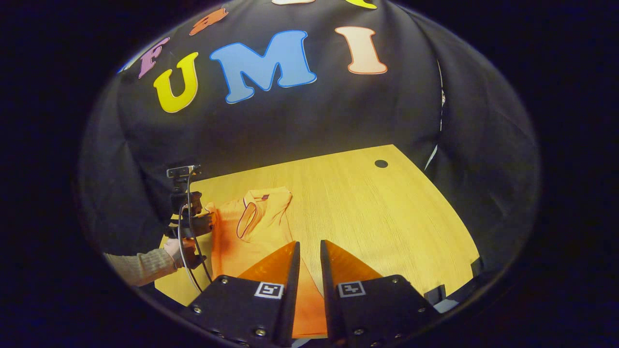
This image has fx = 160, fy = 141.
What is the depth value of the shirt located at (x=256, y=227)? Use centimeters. 43
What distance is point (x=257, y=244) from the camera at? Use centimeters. 38
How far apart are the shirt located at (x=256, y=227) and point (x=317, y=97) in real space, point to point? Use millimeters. 574
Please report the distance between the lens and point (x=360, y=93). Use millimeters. 519
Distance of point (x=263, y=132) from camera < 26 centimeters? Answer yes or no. No
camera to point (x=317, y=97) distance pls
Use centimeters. 54
